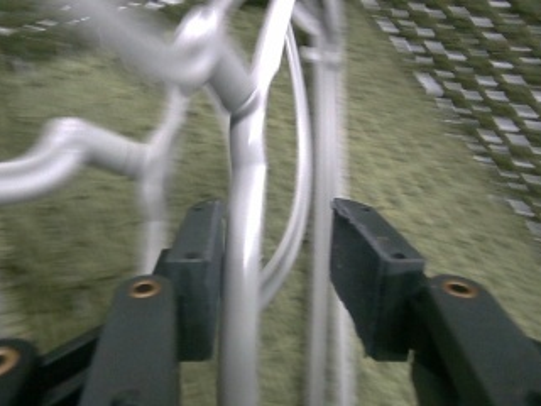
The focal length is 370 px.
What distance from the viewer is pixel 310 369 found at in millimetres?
185

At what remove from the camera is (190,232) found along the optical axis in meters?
0.087

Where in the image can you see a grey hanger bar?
[245,170]

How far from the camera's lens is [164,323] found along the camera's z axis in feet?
0.195

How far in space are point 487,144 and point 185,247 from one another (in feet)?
0.751

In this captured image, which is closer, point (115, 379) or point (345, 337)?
point (115, 379)

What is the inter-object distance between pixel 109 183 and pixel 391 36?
220mm

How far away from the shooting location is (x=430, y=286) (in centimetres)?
6.9

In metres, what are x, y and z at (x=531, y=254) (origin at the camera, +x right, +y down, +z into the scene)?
(0.155, 0.031, 0.226)

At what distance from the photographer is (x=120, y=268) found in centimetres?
18.5

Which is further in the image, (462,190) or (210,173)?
(462,190)

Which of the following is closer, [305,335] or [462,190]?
[305,335]

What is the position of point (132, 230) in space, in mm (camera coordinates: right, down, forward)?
(-74, 15, 192)

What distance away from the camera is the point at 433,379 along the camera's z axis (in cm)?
6.5

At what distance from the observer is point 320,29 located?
246 mm

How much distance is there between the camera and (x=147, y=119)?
217mm

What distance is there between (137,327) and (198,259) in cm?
2.0

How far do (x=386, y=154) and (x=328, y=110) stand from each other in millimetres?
45
